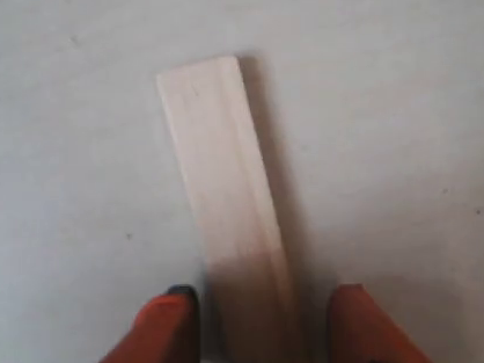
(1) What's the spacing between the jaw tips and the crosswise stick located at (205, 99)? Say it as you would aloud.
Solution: five centimetres
